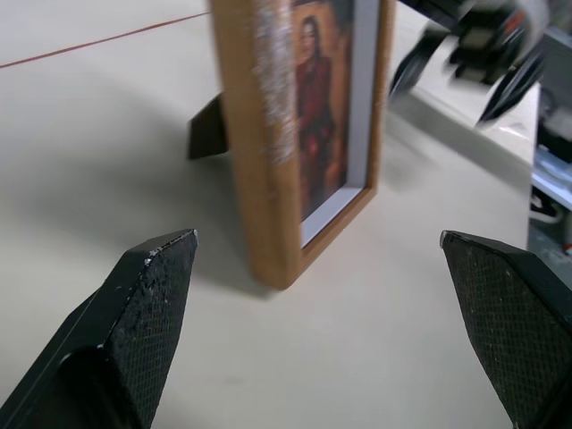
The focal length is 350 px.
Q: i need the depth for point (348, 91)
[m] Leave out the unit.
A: 0.213
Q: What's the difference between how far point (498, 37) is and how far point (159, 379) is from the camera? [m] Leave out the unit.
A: 0.179
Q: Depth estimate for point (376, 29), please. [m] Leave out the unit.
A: 0.195
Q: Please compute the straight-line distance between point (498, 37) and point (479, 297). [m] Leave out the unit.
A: 0.248
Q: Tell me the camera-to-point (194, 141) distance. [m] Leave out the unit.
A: 0.219
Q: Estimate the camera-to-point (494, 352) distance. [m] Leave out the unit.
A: 0.076
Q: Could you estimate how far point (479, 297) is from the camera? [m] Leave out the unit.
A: 0.083
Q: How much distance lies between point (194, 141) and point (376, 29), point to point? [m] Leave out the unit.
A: 0.125
